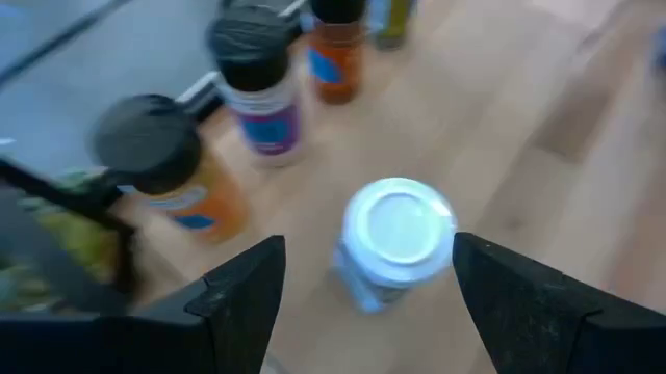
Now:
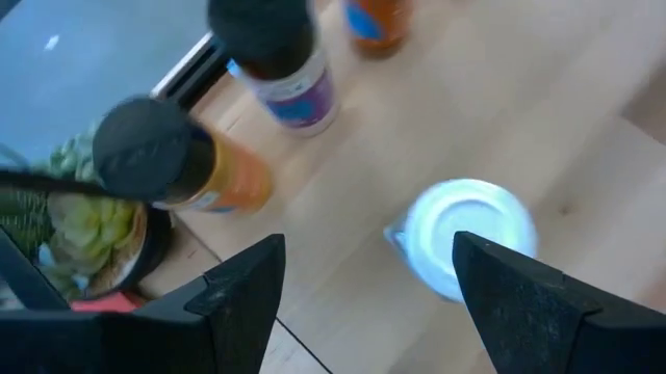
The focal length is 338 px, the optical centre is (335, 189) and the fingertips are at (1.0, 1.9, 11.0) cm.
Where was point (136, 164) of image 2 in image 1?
[136, 143]
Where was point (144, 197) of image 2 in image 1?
[133, 179]
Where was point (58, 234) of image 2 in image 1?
[20, 264]
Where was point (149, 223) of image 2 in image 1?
[118, 254]
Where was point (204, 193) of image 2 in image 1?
[192, 185]
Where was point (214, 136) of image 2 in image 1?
[202, 138]
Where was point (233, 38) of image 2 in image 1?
[224, 51]
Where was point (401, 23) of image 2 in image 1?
[356, 73]
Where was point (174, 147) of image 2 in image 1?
[171, 131]
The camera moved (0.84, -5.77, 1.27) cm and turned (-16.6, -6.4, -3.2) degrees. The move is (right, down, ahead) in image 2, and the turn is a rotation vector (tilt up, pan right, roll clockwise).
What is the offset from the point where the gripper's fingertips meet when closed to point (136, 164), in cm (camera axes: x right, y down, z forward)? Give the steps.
Same point in image 1: (136, 143)
Lens distortion: small
With the camera's turn undone = (136, 143) rotated by (16.6, 6.4, 3.2) degrees = (175, 31)
Disparity in y = 31 - 164 = -133 px
Pixels from centre = 31 - 189 = -158 px
Depth = (focal length * move down - pixels from centre * move ahead) / disparity = (338 * (-5.77) - (-158) * 1.27) / (-133) = (-1950.26 - (-200.66)) / (-133) = -1749.6 / (-133) = 13.2 cm
Right of the camera = (x - centre x) * depth / focal length = (136 - 335) * 13.2 / 338 = -7.8 cm
Down from the camera = (y - centre y) * depth / focal length = (164 - 189) * 13.2 / 338 = -1.0 cm
From the fingertips = (right, down, depth) - fingertips = (-7.8, -1.0, 13.2) - (1.0, 1.9, 11.0) = (-8.8, -2.9, 2.2) cm
Would closing now pinch that exact spot? no
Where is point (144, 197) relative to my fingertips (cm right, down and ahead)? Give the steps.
Same point in image 1: (133, 179)
Lens distortion: small
With the camera's turn undone = (133, 179) rotated by (16.6, 6.4, 3.2) degrees = (176, 70)
Disparity in y = 70 - 197 = -127 px
Pixels from centre = 70 - 189 = -119 px
Depth = (focal length * move down - pixels from centre * move ahead) / disparity = (338 * (-5.77) - (-119) * 1.27) / (-127) = (-1950.26 - (-151.13)) / (-127) = -1799.13 / (-127) = 14.2 cm
Right of the camera = (x - centre x) * depth / focal length = (144 - 335) * 14.2 / 338 = -8.0 cm
Down from the camera = (y - centre y) * depth / focal length = (197 - 189) * 14.2 / 338 = 0.3 cm
From the fingertips = (right, down, depth) - fingertips = (-8.0, 0.3, 14.2) - (1.0, 1.9, 11.0) = (-9.0, -1.6, 3.2) cm
Would closing now pinch that exact spot? no
